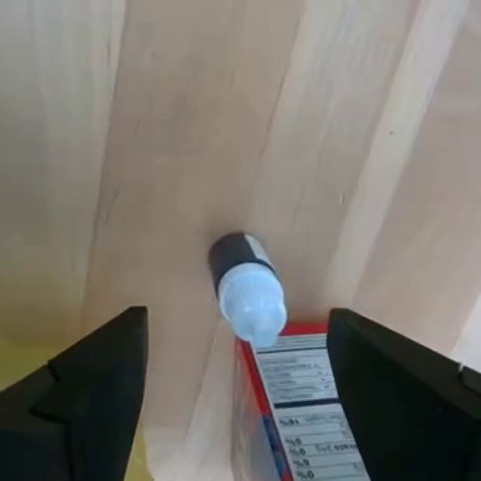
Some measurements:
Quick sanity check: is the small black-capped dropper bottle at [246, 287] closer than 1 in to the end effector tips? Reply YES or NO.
YES
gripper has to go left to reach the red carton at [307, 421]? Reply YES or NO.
NO
